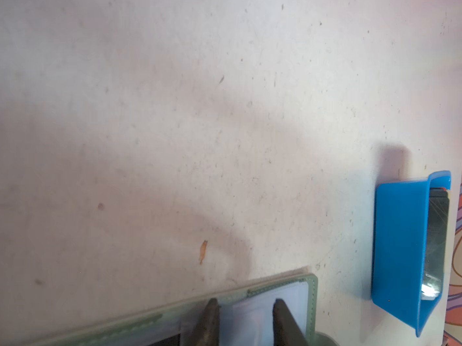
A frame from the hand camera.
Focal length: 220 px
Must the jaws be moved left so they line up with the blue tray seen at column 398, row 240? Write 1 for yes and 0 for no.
0
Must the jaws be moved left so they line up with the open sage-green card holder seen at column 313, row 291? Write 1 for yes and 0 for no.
0
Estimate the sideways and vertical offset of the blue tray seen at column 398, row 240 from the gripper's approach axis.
The in-plane displacement from the gripper axis to the blue tray seen at column 398, row 240 amounts to 13.4 cm right and 3.5 cm down.
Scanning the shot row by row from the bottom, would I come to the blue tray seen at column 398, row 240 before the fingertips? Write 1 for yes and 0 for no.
0.
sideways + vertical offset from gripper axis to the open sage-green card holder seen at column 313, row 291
The gripper should go 4.7 cm right and 3.8 cm down.
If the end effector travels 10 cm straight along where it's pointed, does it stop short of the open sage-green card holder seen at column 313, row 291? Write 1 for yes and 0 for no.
0
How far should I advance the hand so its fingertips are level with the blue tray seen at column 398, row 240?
8.8 cm from the fingertips.
